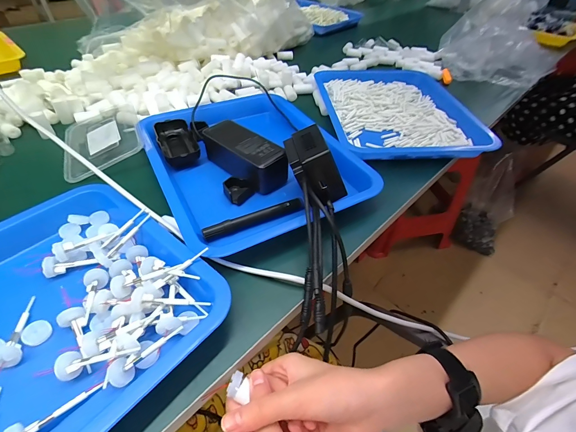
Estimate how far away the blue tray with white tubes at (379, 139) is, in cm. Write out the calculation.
Opposite edges: (314, 74), (500, 147)
Real size: about 37.6 cm
Size in pixels = sqrt((500 - 314)^2 + (147 - 74)^2) = 200 px
Focal length: about 300 px
Distance from the camera = focal length * real size / size in pixels = 300 * 37.6 / 200 = 56.4 cm
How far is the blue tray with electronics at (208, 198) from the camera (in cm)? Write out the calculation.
Opposite edges: (187, 247), (376, 170)
Real size: about 29.6 cm
Size in pixels = sqrt((376 - 187)^2 + (247 - 170)^2) = 204 px
Distance from the camera = focal length * real size / size in pixels = 300 * 29.6 / 204 = 43.5 cm
